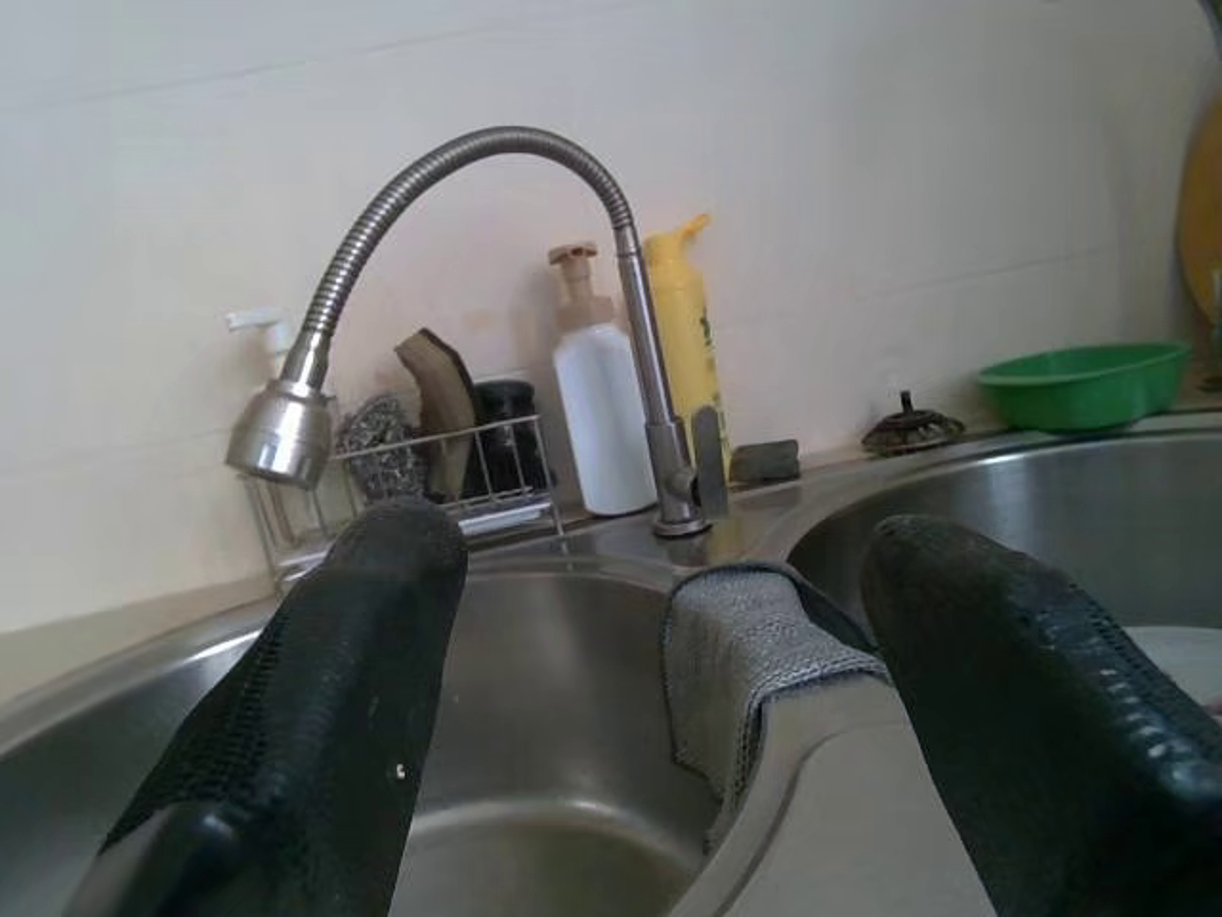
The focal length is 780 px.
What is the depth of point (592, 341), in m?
0.53
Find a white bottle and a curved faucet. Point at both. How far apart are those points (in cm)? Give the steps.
White bottle: at (596, 371), depth ≈ 53.1 cm
Curved faucet: at (281, 430), depth ≈ 32.7 cm
Offset in the image plane ≈ 13.6 cm
Depth offset = 53.1 − 32.7 = 20.4 cm
Distance = √(offset in the image plane² + depth offset²) = √(13.6² + 20.4²) = 24.5 cm
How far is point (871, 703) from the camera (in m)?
0.27
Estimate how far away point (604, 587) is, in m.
0.46
